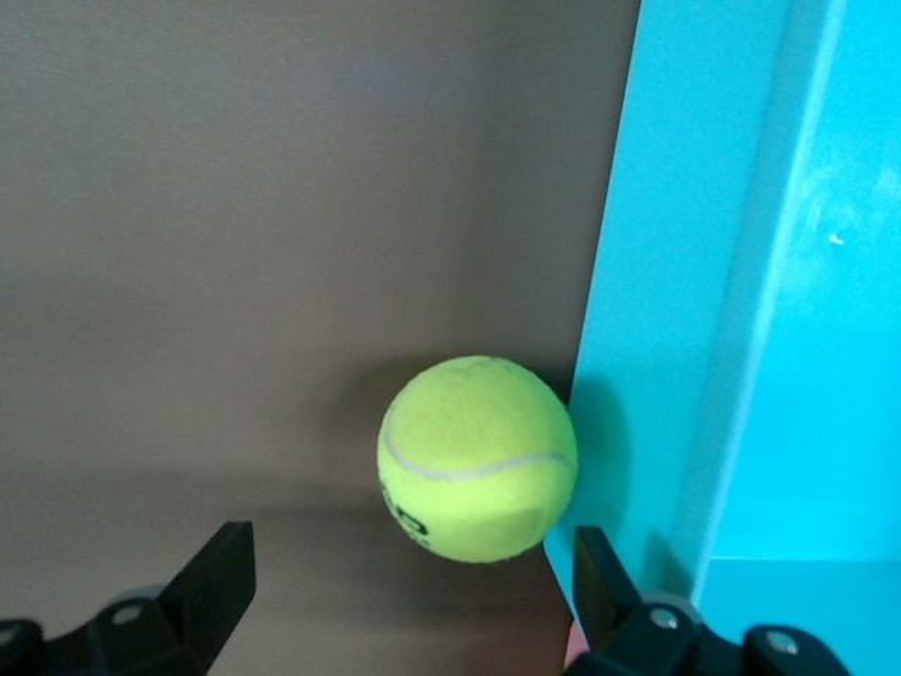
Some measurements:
Camera view: the ball at (479, 457) left or right of the gripper? Answer: right
Quick one: depth of the ball at (479, 457)? Measure in mm. Leave out the unit. Answer: 157
wrist cam says up or down from the tool axis for the ball at (479, 457)? Answer: up
